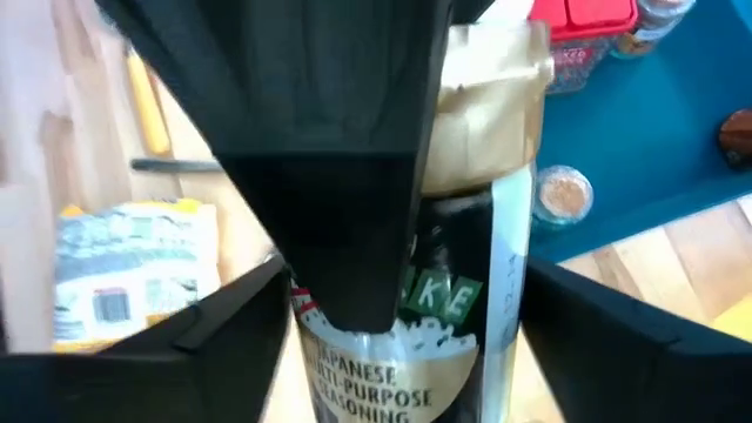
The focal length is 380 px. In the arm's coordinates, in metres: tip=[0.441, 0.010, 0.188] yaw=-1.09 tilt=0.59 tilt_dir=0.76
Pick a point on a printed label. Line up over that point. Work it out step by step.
Printed label: pixel (400, 376)
Where the gripper would land: (411, 274)
Error right in the picture ~ 0.000 m
Error up in the picture ~ -0.021 m
Picture right, in the arm's axes = (cos(yaw), sin(yaw)) = (cos(-1.09), sin(-1.09)) = (0.462, -0.887)
Picture up, in the arm's axes = (-sin(yaw), cos(yaw)) = (0.887, 0.462)
Move = error right * picture right + error up * picture up = 0.000 * (0.462, -0.887) + (-0.021) * (0.887, 0.462) = (-0.019, -0.010) m
Target = tip + move = (0.441, 0.010) + (-0.019, -0.010) = (0.422, 0.000) m
Length of the move = sqrt((-0.019)**2 + (-0.010)**2) = 0.021 m
Lined up before moving (within 0.02 m)? 0.021 >= 0.02, so no
